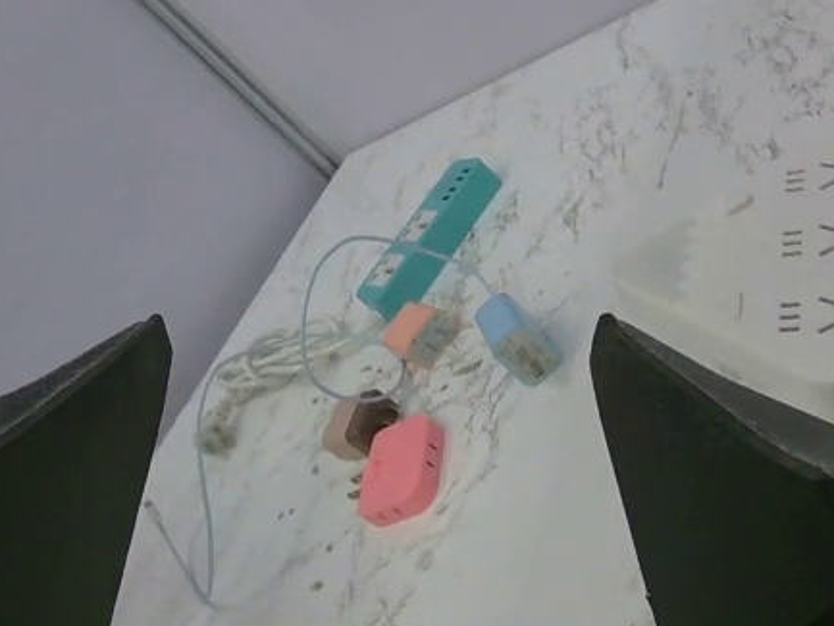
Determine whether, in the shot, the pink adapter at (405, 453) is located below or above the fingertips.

The pink adapter at (405, 453) appears below the fingertips in the shot.

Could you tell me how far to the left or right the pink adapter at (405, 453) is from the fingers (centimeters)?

Best guess: 1.4 cm to the right.

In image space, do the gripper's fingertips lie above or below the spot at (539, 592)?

The gripper's fingertips appear above the spot at (539, 592) in the shot.

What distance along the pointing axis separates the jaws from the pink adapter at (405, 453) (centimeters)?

Roughly 11.9 cm.

